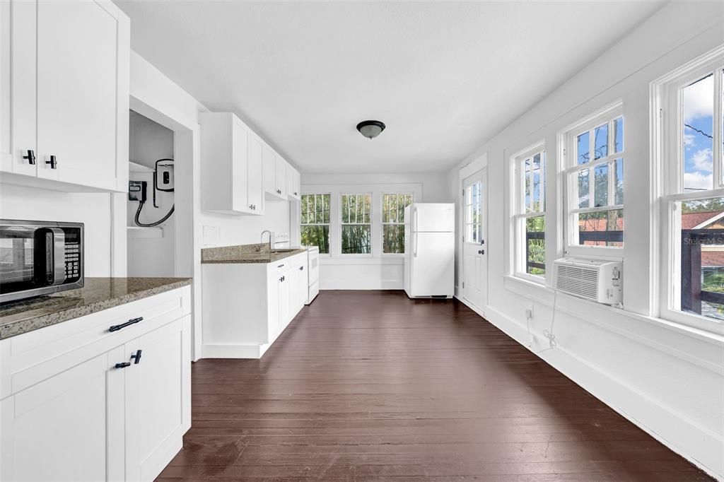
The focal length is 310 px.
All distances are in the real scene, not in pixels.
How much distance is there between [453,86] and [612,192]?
4.76 ft

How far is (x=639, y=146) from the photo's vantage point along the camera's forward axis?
6.13ft

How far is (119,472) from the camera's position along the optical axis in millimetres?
1185

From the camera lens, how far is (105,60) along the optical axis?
4.88ft

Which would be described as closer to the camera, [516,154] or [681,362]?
[681,362]

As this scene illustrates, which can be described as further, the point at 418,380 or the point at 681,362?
the point at 418,380

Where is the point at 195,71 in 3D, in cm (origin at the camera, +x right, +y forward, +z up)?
(-127, 236, 130)

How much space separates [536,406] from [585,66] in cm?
247

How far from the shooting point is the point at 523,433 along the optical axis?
5.84ft

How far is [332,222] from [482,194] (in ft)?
9.95

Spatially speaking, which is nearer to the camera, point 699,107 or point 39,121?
point 39,121

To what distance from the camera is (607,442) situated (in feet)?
5.59

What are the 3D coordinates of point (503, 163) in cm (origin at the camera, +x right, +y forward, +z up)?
(170, 370, 93)

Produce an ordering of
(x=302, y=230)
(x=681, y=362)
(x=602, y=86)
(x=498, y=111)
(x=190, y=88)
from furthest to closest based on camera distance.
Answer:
1. (x=302, y=230)
2. (x=498, y=111)
3. (x=190, y=88)
4. (x=602, y=86)
5. (x=681, y=362)

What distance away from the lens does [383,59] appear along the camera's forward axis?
2182mm

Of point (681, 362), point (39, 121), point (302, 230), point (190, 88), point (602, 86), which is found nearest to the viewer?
point (39, 121)

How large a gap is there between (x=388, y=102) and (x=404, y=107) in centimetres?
19

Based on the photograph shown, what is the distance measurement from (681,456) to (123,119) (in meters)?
3.37

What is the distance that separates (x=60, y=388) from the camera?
3.15ft

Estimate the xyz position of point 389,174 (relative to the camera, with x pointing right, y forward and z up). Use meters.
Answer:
(0.56, 6.31, 1.37)

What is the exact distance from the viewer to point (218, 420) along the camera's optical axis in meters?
1.90

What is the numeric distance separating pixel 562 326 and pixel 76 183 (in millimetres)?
3318

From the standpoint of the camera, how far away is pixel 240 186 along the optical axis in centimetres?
307
